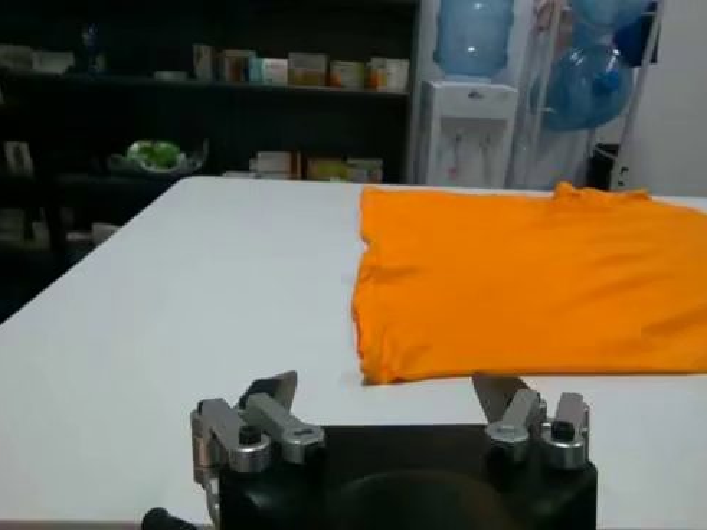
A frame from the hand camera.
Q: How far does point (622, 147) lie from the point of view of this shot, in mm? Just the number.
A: 1701
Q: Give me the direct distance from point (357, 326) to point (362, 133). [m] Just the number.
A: 1.757
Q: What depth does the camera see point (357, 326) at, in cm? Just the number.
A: 38.6
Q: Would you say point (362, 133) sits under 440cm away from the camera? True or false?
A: true
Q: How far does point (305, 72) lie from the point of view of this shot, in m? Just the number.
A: 1.846
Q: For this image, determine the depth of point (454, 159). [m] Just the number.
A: 1.724
